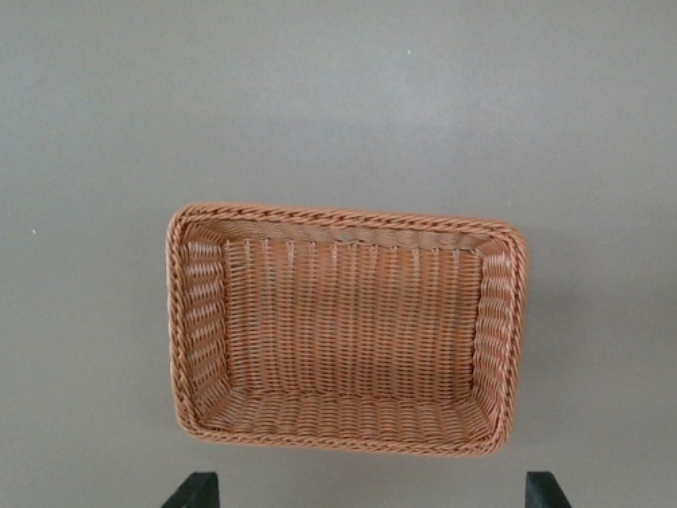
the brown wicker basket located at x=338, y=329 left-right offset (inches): 2.5 to the left
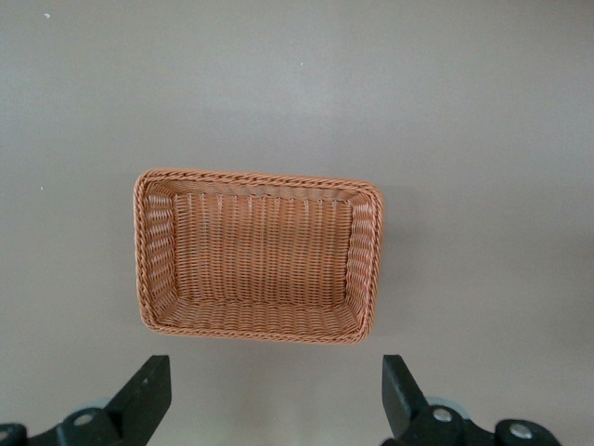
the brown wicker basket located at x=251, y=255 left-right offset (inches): 2.7 to the left
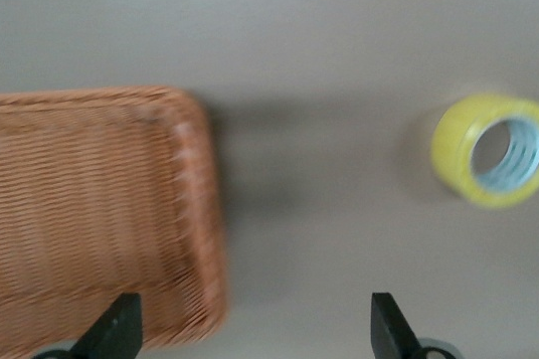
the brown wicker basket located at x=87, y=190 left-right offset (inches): 6.9 to the left
